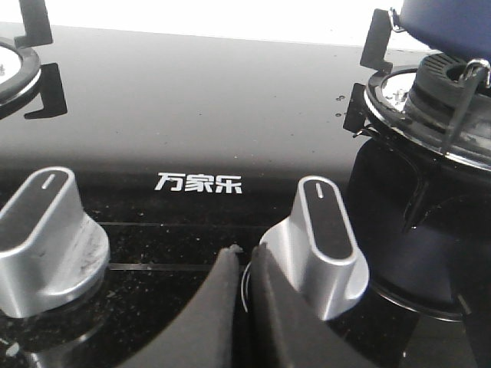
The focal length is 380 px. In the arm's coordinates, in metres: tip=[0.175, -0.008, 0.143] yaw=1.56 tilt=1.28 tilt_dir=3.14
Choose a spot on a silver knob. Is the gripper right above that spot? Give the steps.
Silver knob: at (322, 245)
Where the gripper would land: (241, 338)
Offset right in the image ≈ 0.025 m
Offset up in the image ≈ 0.009 m
Image right, in the arm's axes = (cos(yaw), sin(yaw)) = (cos(1.56), sin(1.56)) = (0.011, 1.000)
Image up, in the arm's axes = (-sin(yaw), cos(yaw)) = (-1.000, 0.011)
Move = offset right · image right + offset up · image up = 0.025 · (0.011, 1.000) + 0.009 · (-1.000, 0.011) = (-0.009, 0.025) m
Target = tip + move = (0.175, -0.008) + (-0.009, 0.025) = (0.166, 0.017) m
Length of the move = √((-0.009)² + 0.025²) = 0.027 m
Lined up (within 0.02 m)? 0.027 ≥ 0.02, so no
